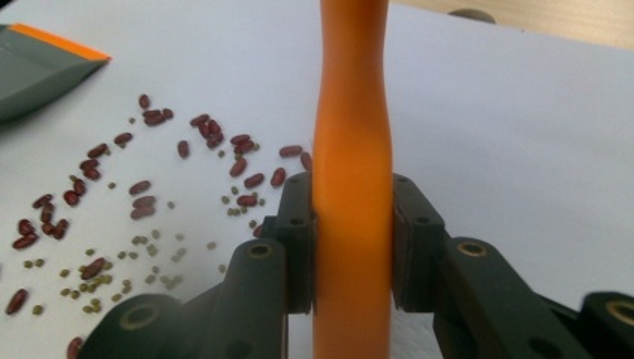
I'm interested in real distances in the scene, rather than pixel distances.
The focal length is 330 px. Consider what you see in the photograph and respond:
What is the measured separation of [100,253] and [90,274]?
0.051 ft

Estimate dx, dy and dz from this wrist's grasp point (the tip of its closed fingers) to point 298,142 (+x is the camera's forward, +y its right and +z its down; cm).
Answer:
(12.9, -2.2, -3.3)

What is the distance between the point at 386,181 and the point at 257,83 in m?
0.226

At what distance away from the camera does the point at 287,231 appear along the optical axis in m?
0.076

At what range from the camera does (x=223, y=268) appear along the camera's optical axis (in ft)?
0.664

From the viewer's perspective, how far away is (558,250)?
178 millimetres

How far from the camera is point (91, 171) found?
10.09 inches

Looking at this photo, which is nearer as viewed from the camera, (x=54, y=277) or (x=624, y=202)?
(x=624, y=202)

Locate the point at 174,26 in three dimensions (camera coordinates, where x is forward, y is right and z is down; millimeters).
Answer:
(345, -152, -163)

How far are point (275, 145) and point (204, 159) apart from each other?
0.057 m

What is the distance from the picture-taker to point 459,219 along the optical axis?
195 mm

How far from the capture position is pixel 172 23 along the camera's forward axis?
1.140 ft

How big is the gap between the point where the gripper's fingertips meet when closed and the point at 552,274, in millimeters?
140

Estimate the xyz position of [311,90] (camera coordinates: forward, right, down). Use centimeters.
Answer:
(26.5, -0.4, -7.2)

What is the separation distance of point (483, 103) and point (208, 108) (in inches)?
8.48

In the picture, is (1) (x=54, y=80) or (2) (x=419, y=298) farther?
(1) (x=54, y=80)

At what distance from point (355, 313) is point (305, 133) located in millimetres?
179

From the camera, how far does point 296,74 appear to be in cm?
27.8

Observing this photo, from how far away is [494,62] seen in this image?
9.82 inches

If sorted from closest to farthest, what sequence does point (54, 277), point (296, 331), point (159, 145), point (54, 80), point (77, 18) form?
point (296, 331)
point (54, 277)
point (159, 145)
point (54, 80)
point (77, 18)

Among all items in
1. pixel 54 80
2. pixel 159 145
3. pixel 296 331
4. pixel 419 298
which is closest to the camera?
pixel 419 298

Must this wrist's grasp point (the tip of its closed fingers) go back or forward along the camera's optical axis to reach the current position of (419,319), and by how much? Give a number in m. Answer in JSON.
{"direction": "forward", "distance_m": 0.059}

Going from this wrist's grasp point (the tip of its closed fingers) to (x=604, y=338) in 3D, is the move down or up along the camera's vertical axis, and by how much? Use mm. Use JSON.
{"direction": "down", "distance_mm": 19}

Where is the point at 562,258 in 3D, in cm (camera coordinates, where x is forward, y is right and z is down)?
(17.6, 13.4, 4.3)

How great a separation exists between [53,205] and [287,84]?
20.6cm

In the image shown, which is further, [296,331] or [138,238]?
[138,238]

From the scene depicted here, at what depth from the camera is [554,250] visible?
17.8 cm
